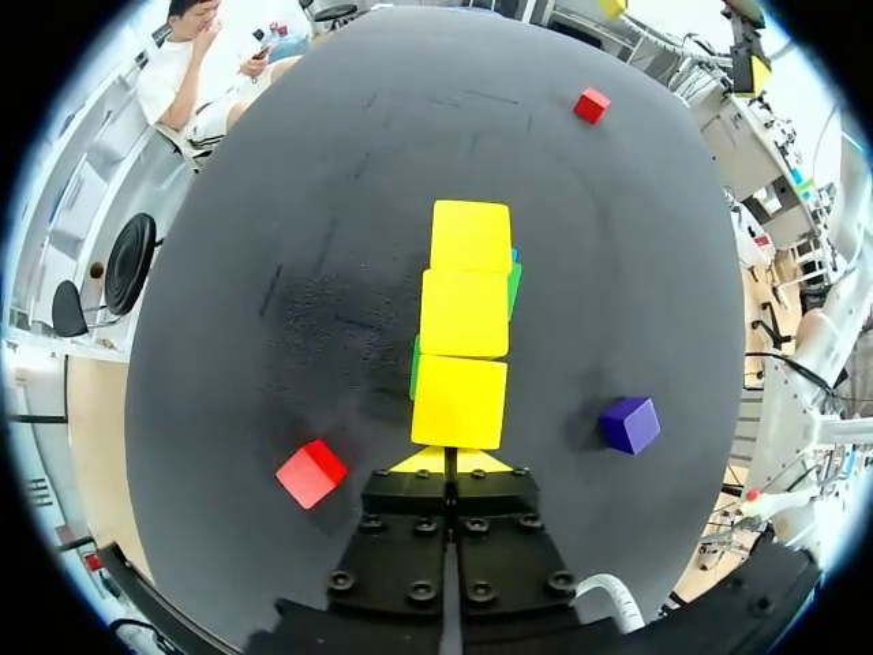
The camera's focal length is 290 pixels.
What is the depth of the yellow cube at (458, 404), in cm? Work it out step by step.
True span ~ 3.0 cm
Edges: (454, 447), (463, 359)
Span in the image = sqrt((463 - 454)**2 + (447 - 359)**2) = 88 px
Depth = focal length * true span / span in the image = 290 * 3.0 / 88 = 9.9 cm
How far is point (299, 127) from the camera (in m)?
0.208
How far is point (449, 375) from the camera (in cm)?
9.2
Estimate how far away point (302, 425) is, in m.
0.172
